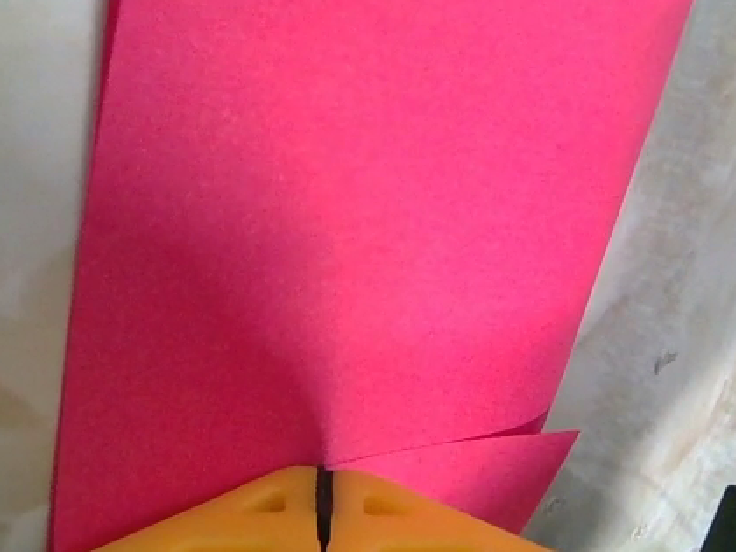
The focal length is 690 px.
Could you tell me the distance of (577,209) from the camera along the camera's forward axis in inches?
4.37

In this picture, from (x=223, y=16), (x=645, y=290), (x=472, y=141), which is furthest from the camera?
(x=645, y=290)

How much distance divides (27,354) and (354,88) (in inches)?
1.63

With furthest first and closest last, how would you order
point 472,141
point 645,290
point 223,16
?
1. point 645,290
2. point 472,141
3. point 223,16

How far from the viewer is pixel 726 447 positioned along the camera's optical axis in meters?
0.28

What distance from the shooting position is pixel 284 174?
0.07 metres

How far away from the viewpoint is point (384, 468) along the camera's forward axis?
0.10 metres

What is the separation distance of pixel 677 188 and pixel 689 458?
125 mm

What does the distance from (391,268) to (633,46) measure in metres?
0.05

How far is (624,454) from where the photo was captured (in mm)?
191

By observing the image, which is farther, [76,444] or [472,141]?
[472,141]

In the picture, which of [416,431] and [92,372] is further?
[416,431]

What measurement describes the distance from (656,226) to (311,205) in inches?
4.25

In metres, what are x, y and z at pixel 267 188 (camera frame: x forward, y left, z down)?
(0.069, 0.010, -0.009)

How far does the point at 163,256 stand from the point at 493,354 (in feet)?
0.20

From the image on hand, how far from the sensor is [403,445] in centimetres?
10.3

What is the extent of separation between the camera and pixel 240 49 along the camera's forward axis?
0.201 ft

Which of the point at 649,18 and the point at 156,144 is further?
the point at 649,18

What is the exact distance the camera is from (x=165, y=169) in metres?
0.06

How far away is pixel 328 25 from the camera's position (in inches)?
2.62

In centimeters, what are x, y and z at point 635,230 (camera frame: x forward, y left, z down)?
(14.8, -5.6, -1.0)

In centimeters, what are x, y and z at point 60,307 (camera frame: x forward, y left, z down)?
(6.1, 2.8, 0.3)

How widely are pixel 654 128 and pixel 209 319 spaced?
10.6 cm
